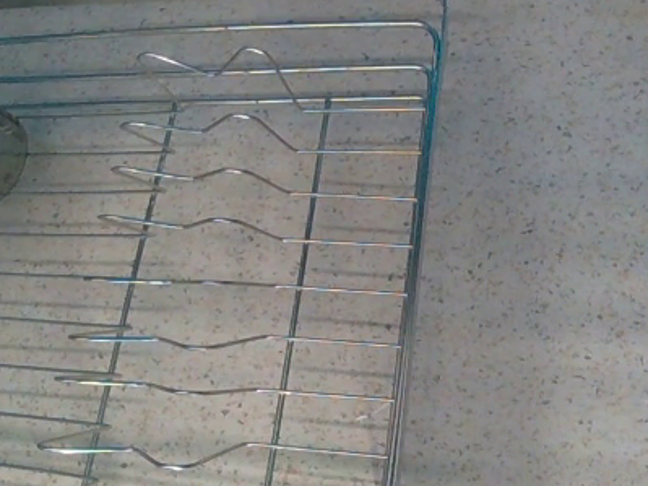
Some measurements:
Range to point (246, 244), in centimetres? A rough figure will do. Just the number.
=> 42
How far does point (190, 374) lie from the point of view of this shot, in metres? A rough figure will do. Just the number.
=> 0.39
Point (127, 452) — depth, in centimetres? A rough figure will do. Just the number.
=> 38
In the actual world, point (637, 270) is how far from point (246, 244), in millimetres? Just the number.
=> 240
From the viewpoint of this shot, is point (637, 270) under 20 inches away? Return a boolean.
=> True
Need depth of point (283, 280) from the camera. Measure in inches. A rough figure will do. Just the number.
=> 16
